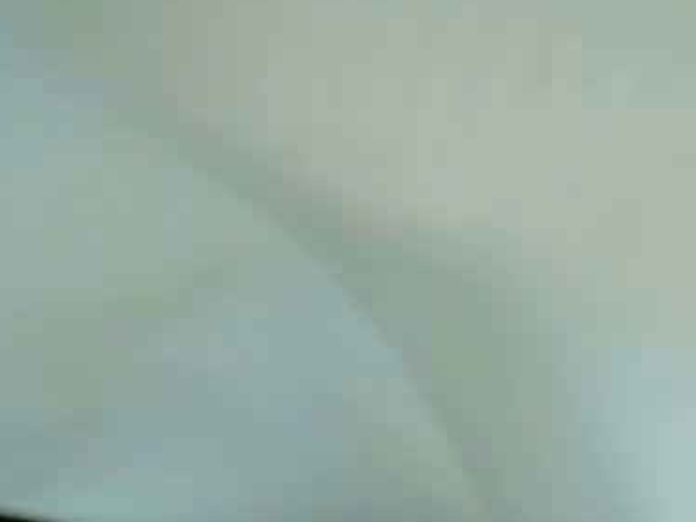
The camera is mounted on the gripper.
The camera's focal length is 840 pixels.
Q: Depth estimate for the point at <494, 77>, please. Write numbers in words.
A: One hundred twenty-nine millimetres.
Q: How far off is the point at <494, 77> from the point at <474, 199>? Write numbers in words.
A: Eighteen millimetres.
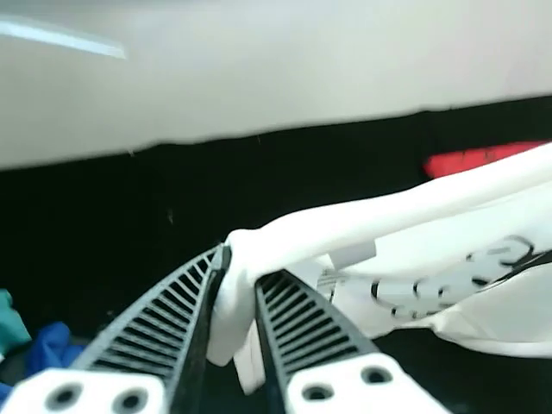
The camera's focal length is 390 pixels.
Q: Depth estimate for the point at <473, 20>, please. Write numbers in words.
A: Four hundred sixty-one millimetres.
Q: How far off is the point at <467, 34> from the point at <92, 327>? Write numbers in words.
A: Five hundred seventy-three millimetres.
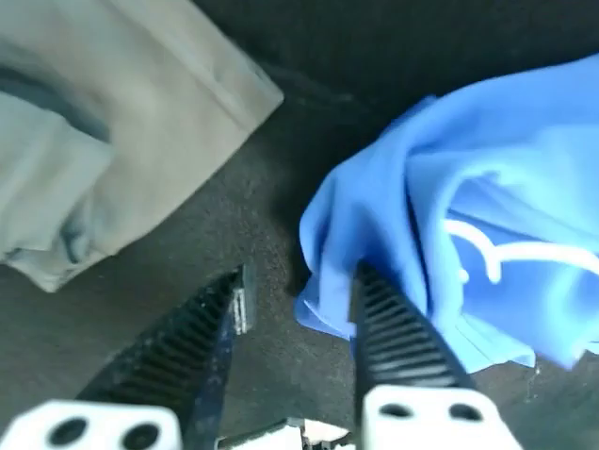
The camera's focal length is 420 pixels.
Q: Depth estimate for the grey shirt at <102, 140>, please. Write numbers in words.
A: One hundred seventy-five millimetres.
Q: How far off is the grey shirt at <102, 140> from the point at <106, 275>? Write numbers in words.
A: Sixty-five millimetres.
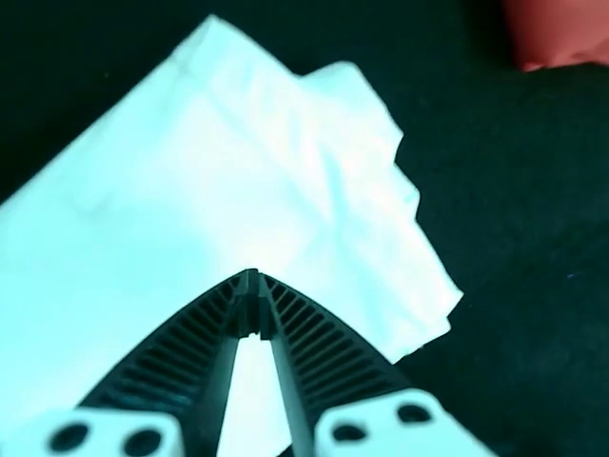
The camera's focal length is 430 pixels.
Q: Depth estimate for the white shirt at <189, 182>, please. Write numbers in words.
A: Two hundred one millimetres.
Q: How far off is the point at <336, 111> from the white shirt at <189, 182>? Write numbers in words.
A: Seventy-six millimetres.
